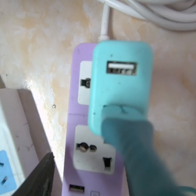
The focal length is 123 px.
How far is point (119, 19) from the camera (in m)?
0.128
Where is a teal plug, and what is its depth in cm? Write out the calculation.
Location: (121, 82)
Edges: (90, 86), (150, 91)
Span in pixels = √((150 - 90)² + (91 - 86)²) = 60 px
True span ≈ 2.5 cm
Distance from the camera = focal length × true span / span in pixels = 123 × 2.5 / 60 = 5.1 cm
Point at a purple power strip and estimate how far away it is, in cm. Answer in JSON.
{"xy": [83, 183], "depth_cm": 10.0}
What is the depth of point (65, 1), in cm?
13.6
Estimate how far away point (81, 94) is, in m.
0.102
